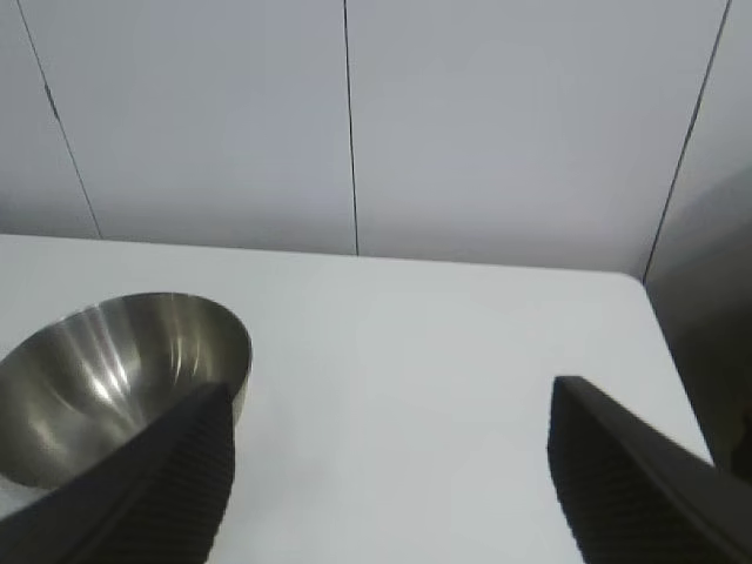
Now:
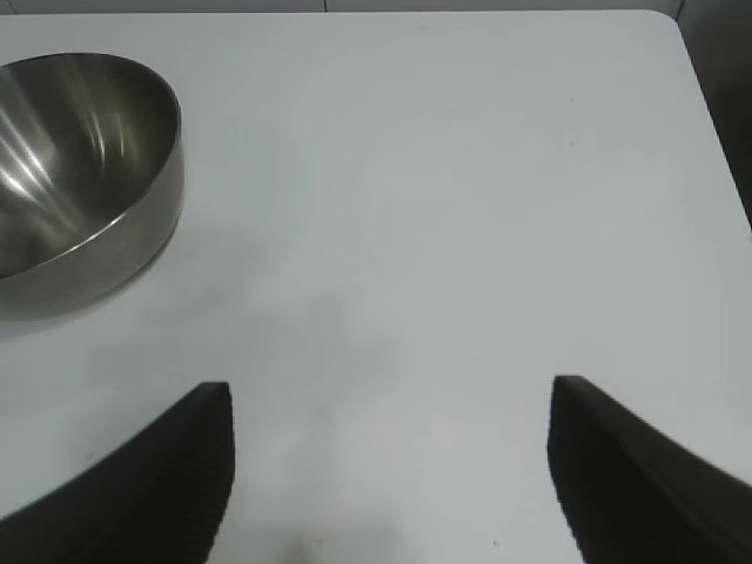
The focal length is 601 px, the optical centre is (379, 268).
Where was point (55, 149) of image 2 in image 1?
[140, 363]
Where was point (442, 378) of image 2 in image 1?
out of view
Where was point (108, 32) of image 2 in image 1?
[184, 262]
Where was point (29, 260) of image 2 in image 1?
[100, 457]
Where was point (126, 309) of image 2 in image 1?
hidden
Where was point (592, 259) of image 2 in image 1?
hidden
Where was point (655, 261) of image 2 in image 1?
hidden
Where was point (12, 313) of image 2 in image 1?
hidden
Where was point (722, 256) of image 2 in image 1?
hidden
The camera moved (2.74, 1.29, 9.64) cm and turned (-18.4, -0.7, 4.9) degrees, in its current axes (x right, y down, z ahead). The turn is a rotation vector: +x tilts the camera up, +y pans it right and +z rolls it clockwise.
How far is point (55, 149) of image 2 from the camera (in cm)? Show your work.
Same point in image 1: (140, 363)
Lens distortion: small
Corrected for the turn = (140, 363) rotated by (18.4, 0.7, -4.9) degrees = (150, 188)
Disparity in x = 150 - 55 = 95 px
Pixels from centre = 150 - 379 = -229 px
Depth = (focal length * move right - pixels from centre * move ahead) / disparity = (601 * 2.74 - (-229) * 9.64) / 95 = (1646.74 - (-2207.56)) / 95 = 3854.3 / 95 = 40.6 cm
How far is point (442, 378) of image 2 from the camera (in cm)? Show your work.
Same point in image 1: out of view, so can't triangulate
Depth by eye: about 33.0 cm
